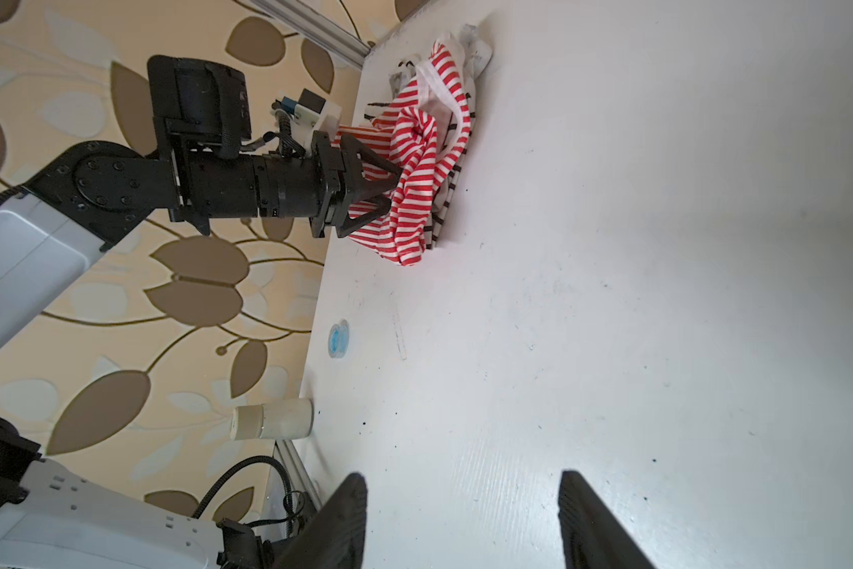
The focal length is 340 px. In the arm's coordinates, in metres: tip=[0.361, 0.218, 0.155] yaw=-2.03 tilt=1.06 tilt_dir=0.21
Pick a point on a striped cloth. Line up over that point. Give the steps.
Striped cloth: at (404, 134)
Spot straight below the gripper: (653, 445)
Error right in the image ≈ -0.208 m
Error up in the image ≈ 0.304 m
Image right, in the arm's axes = (cos(yaw), sin(yaw)) = (cos(-2.03), sin(-2.03)) = (-0.443, -0.896)
Image up, in the arm's axes = (-sin(yaw), cos(yaw)) = (0.896, -0.443)
Move = error right × image right + error up × image up = -0.208 × (-0.443, -0.896) + 0.304 × (0.896, -0.443) = (0.365, 0.052) m
New position = tip + move = (0.361, 0.218) + (0.365, 0.052) = (0.726, 0.270) m
Distance to move = √(0.365² + 0.052²) = 0.369 m
Lined up to begin with (within 0.02 m)? 0.369 ≥ 0.02, so no
